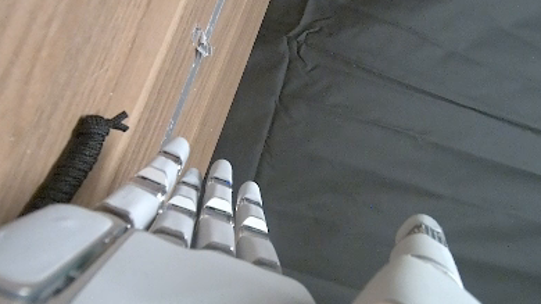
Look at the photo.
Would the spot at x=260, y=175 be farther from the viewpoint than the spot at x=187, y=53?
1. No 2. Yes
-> 2.
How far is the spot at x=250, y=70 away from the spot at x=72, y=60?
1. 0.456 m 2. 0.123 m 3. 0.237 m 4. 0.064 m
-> 1.
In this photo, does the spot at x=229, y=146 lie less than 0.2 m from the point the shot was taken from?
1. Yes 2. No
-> 2.
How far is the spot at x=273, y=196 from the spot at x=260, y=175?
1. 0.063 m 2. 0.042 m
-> 2.
